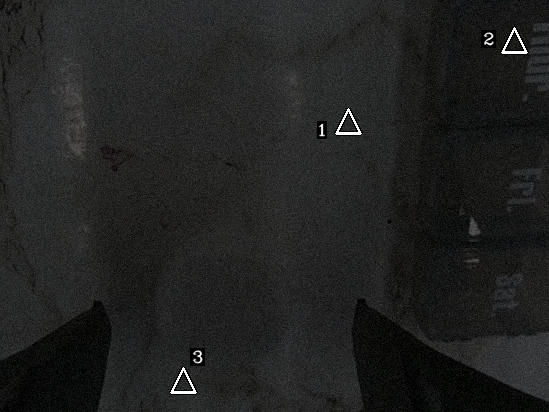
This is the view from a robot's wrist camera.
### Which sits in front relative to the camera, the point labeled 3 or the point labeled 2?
The point labeled 2

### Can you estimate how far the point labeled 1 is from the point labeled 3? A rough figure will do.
About 95 millimetres

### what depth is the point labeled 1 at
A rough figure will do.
About 141 millimetres

